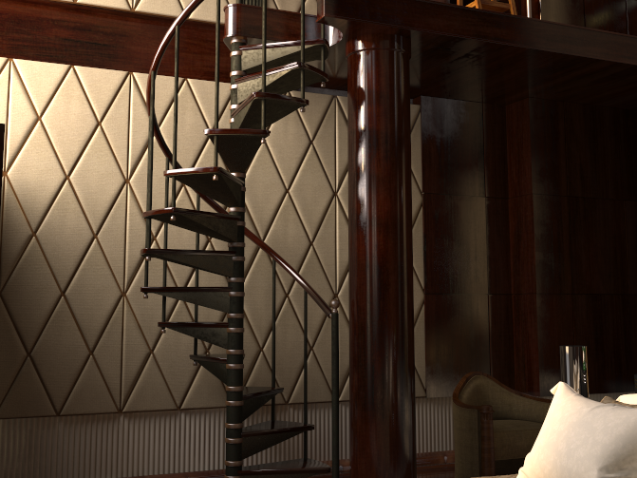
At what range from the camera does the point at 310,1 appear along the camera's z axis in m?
4.91

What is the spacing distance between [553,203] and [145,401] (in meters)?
2.71

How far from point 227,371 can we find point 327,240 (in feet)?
3.84

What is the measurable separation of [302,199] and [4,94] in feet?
5.50

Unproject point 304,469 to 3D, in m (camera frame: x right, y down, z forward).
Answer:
(-0.07, 1.07, 3.97)

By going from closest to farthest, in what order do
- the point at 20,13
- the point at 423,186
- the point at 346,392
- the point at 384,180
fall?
the point at 384,180, the point at 20,13, the point at 346,392, the point at 423,186

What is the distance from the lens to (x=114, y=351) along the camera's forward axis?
14.1ft

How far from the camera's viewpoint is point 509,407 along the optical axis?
4.63 m

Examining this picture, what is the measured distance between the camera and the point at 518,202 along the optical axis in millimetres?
5292

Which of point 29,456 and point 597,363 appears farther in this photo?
point 597,363

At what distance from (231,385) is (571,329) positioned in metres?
2.33

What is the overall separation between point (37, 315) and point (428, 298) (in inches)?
88.3

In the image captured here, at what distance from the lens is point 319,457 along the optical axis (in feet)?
15.5

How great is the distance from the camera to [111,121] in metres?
4.38

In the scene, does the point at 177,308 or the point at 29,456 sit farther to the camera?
the point at 177,308

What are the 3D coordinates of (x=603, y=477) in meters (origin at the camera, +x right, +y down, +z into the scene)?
(0.69, 0.58, 2.09)

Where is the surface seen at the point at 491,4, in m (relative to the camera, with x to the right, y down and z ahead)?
(1.00, -1.36, 4.81)

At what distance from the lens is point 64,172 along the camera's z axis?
4264mm

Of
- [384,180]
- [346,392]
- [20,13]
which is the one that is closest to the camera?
[384,180]

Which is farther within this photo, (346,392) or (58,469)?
(346,392)

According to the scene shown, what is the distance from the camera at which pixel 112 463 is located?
428 cm

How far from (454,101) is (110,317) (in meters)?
2.49

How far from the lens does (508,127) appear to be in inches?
213
